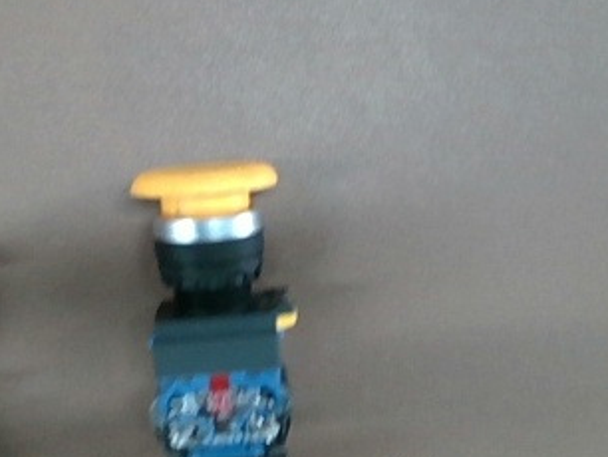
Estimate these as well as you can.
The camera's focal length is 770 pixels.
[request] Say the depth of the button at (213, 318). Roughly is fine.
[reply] 20 centimeters or so.
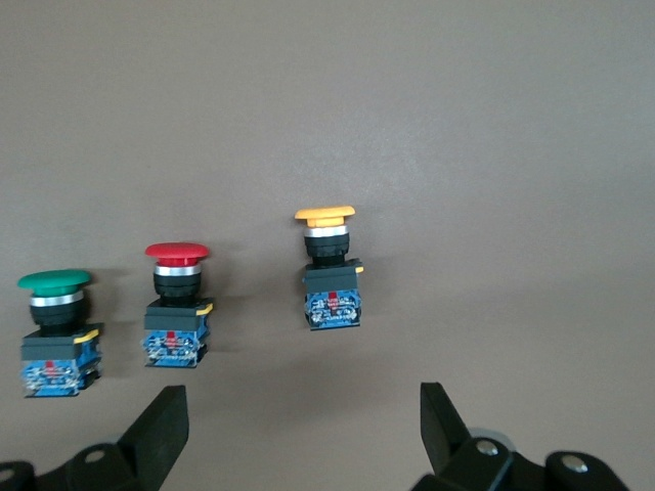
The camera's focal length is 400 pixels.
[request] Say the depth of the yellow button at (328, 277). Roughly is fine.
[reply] 25 centimeters or so.
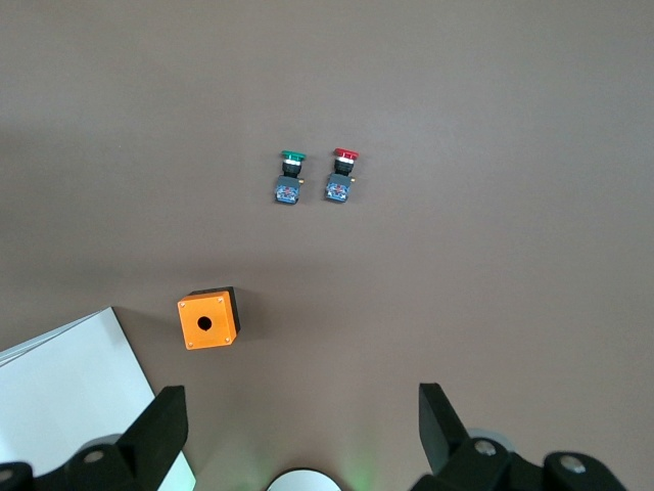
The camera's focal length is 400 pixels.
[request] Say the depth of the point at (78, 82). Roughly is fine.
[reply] 61 centimeters or so.
